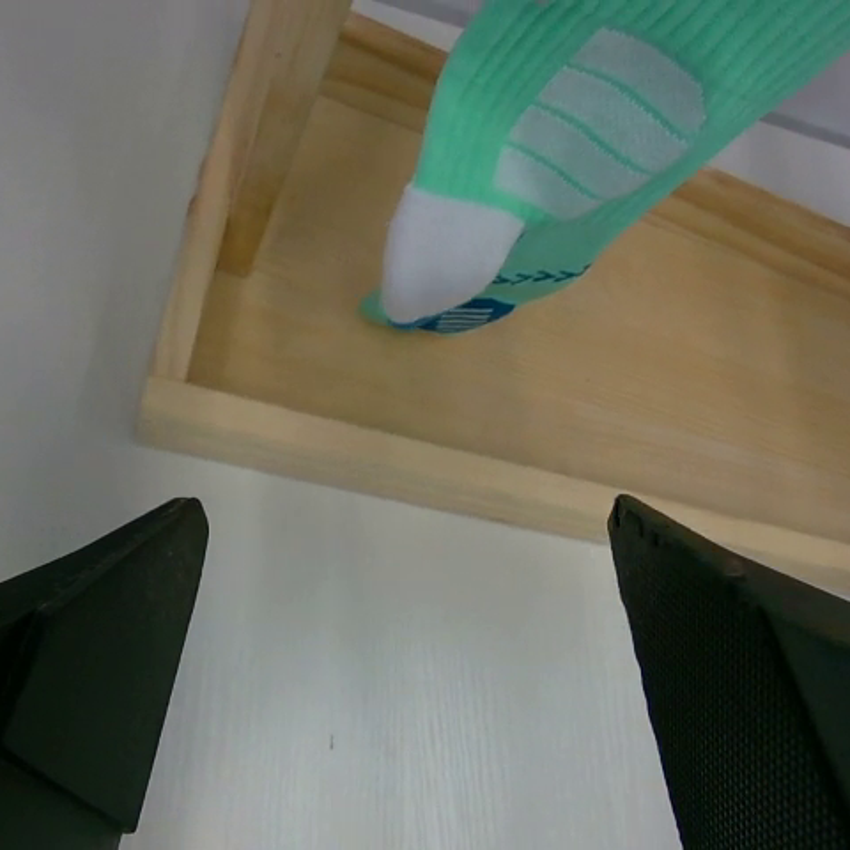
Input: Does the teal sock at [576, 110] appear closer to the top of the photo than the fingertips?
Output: yes
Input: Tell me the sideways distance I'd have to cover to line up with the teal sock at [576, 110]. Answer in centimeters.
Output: right: 4.3
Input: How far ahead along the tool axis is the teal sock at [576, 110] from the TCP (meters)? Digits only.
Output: 0.088
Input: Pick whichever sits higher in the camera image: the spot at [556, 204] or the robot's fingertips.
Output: the spot at [556, 204]
